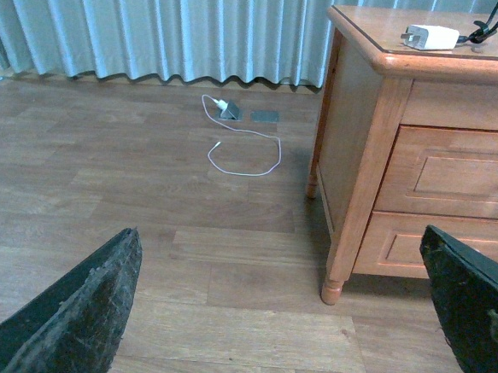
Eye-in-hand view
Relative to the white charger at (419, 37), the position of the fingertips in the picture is lower.
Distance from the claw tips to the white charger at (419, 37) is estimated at 39.8 centimetres.
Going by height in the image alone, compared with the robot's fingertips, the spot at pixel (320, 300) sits lower.
